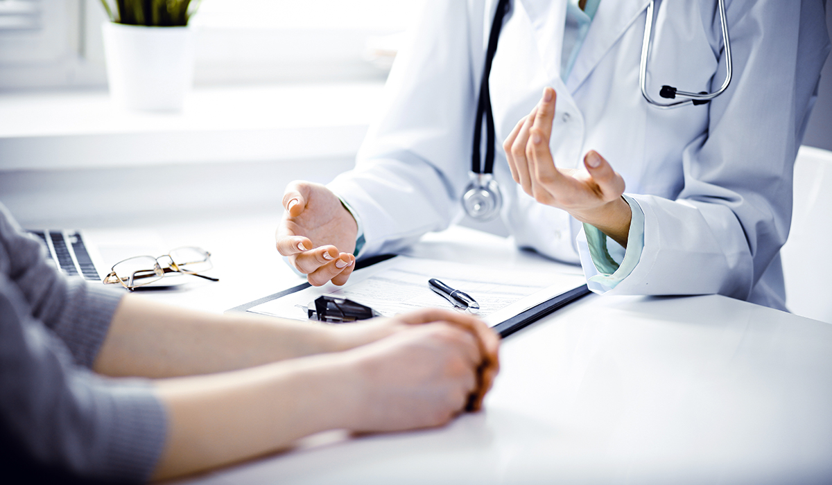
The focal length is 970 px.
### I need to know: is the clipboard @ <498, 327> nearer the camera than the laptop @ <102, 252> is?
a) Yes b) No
a)

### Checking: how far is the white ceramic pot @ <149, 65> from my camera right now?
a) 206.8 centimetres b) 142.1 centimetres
b)

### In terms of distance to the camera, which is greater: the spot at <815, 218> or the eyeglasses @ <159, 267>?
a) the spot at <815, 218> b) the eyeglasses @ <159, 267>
a)

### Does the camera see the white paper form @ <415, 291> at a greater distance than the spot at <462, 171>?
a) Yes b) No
b)

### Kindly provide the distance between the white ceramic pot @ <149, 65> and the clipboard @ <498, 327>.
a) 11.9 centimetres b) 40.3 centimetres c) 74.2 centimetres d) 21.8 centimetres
c)

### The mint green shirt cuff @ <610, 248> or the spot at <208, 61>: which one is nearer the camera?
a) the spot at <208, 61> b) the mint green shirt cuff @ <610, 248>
b)

